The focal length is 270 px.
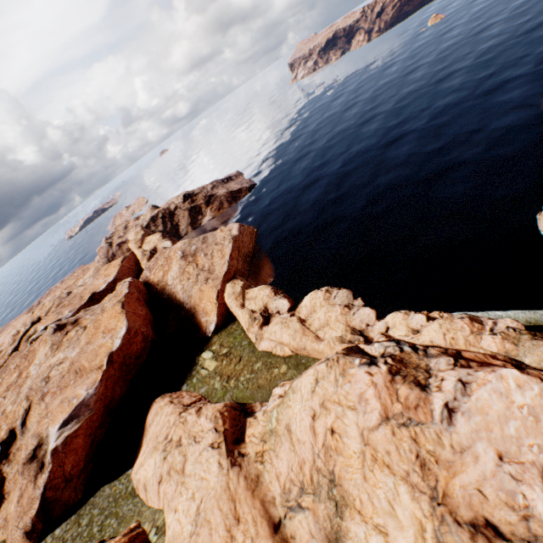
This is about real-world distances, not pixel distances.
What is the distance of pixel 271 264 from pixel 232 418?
99.7ft

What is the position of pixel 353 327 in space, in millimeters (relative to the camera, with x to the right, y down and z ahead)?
(9146, 6303, 30328)

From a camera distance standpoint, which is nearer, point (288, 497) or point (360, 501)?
point (360, 501)

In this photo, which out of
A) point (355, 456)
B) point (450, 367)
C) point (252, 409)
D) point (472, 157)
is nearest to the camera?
point (355, 456)

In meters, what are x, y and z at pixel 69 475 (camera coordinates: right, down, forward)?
(-20.48, 20.66, 27.48)

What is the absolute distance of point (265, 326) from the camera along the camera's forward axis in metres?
36.8

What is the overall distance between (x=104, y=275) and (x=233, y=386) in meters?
54.6

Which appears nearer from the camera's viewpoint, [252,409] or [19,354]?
[252,409]

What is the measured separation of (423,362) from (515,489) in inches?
296

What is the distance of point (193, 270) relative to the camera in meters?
53.1

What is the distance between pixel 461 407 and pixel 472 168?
40403mm

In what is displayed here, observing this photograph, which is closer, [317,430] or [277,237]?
[317,430]

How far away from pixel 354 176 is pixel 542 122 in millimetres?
29136

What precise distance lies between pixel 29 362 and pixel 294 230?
5538 cm

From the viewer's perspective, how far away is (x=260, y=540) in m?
17.4

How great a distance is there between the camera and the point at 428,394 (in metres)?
17.6

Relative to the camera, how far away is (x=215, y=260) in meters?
51.0

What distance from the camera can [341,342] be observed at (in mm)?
28703

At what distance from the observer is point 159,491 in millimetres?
23094

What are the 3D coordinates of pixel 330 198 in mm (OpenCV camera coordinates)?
(12414, -15450, 57156)

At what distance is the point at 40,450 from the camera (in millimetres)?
28484

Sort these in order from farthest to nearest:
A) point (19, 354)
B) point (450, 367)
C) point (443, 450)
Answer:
point (19, 354) > point (450, 367) > point (443, 450)

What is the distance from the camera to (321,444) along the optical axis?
61.6 feet
